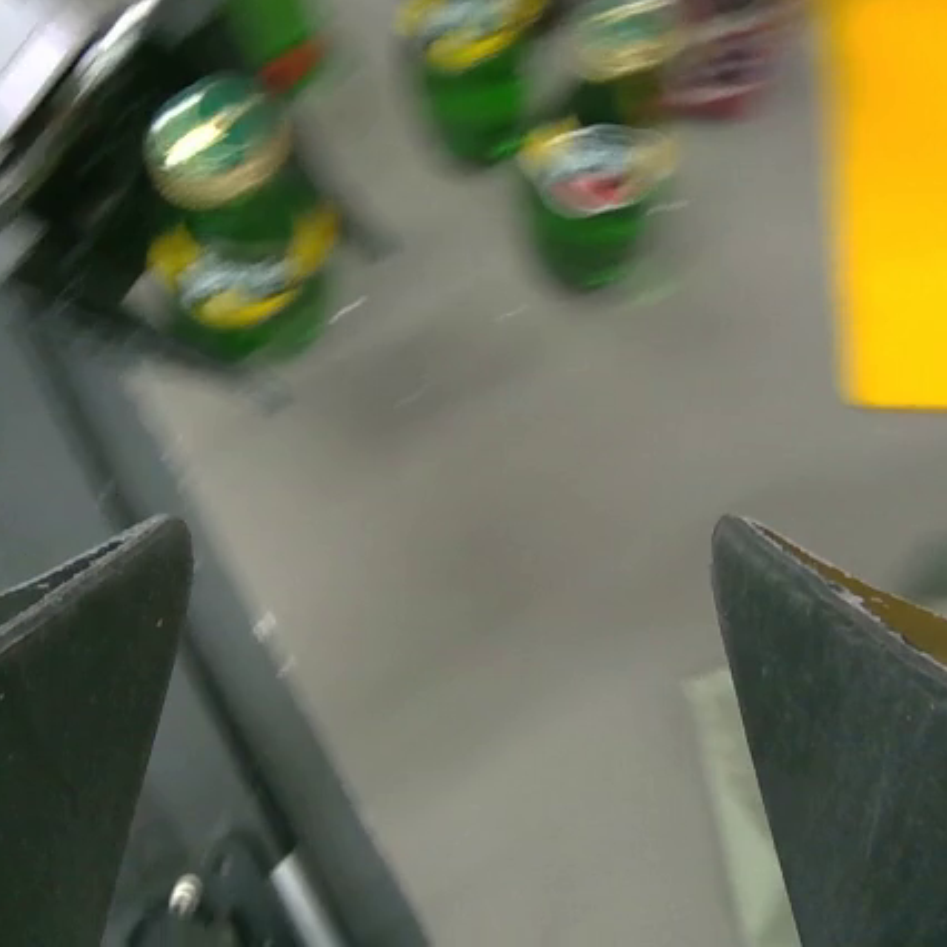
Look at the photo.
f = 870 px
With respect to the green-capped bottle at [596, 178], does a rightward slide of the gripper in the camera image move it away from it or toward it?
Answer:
Toward it
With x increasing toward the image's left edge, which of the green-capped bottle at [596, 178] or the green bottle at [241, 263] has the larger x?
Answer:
The green bottle
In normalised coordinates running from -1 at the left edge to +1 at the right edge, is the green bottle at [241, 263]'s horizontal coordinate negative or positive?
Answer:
Negative
